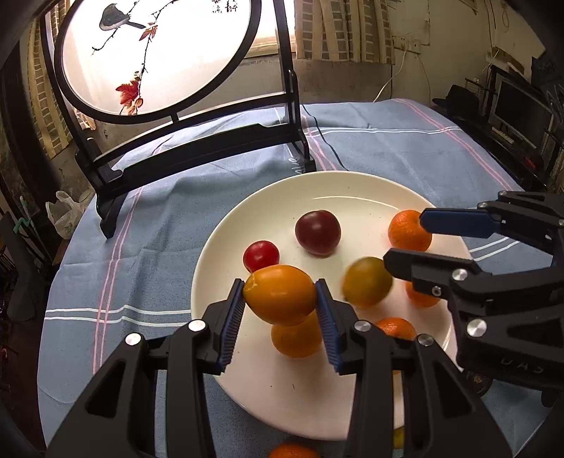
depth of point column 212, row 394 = 133 millimetres
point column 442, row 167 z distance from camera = 284 millimetres
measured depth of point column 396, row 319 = 128 millimetres
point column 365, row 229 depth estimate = 217 millimetres
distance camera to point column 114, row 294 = 201 millimetres
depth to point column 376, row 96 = 852 millimetres
